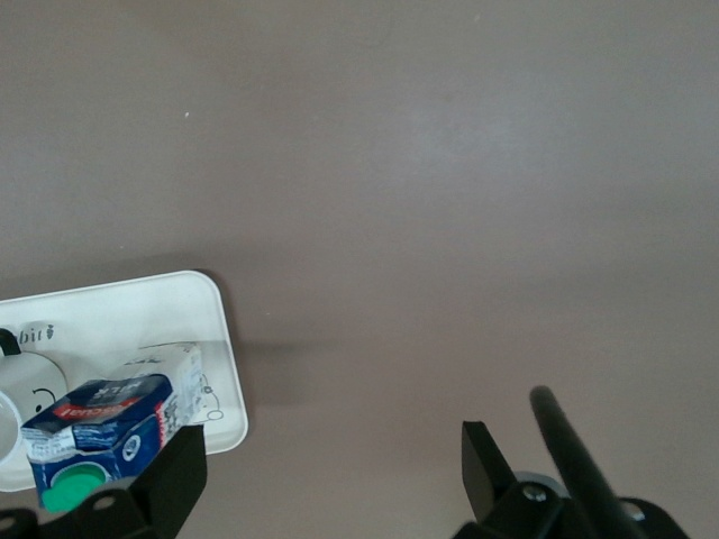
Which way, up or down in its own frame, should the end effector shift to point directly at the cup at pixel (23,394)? Down
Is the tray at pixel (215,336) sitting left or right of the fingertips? Left
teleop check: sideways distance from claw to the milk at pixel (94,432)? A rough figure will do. Left 17 centimeters
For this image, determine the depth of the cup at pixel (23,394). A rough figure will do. 42 centimeters
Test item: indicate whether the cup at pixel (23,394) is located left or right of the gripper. Left
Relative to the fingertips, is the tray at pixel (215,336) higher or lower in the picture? Higher
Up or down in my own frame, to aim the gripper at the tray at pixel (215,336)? Down
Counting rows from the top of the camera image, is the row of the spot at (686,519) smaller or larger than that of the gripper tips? Larger
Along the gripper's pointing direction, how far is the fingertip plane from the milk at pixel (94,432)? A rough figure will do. 13 centimeters
